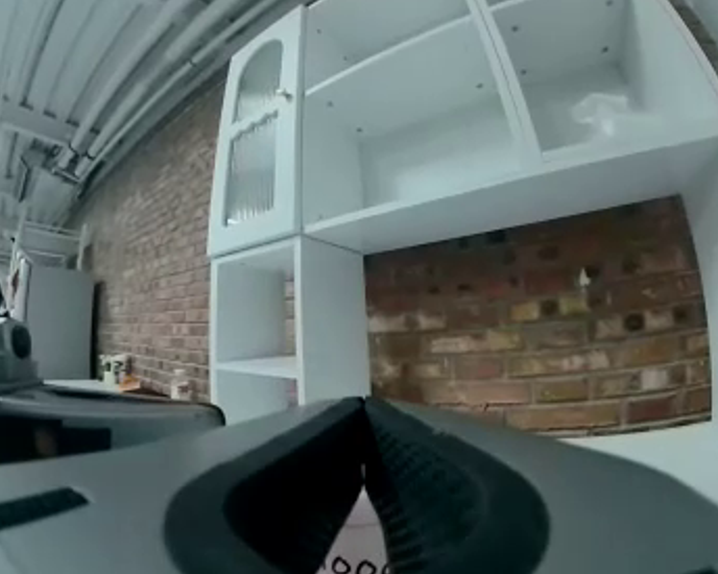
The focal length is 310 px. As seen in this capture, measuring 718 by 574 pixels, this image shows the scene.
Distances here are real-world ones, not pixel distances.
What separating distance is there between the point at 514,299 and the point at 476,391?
21.2 cm

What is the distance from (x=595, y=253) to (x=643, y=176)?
22.5cm

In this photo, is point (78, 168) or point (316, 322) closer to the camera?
point (316, 322)

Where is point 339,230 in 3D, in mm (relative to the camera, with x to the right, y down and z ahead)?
(-34, -97, 536)

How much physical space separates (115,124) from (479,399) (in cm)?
274.9

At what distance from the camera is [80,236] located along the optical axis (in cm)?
246.7

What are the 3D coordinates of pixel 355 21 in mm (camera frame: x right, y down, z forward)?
(-9, -713, 682)

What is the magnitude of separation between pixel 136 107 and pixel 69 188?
200.9 cm

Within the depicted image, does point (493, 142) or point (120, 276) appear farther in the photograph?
point (120, 276)

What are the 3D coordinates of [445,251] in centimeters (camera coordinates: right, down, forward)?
(19.9, -7.9, 70.8)

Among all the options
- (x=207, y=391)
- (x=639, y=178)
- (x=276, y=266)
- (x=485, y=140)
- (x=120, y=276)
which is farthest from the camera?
(x=120, y=276)

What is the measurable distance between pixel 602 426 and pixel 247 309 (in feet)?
2.684

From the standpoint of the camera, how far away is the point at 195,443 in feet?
0.231

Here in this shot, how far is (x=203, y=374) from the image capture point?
1.217m

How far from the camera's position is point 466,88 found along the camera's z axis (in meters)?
0.566

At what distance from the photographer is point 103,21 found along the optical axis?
1.290 m

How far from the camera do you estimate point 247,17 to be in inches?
46.30

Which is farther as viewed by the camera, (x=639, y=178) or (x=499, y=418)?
(x=499, y=418)

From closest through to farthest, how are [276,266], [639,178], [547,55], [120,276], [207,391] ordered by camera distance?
[639,178], [547,55], [276,266], [207,391], [120,276]

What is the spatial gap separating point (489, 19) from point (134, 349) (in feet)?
6.945

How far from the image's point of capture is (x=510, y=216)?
501mm

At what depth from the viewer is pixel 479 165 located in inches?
24.25

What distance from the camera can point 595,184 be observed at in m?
0.374
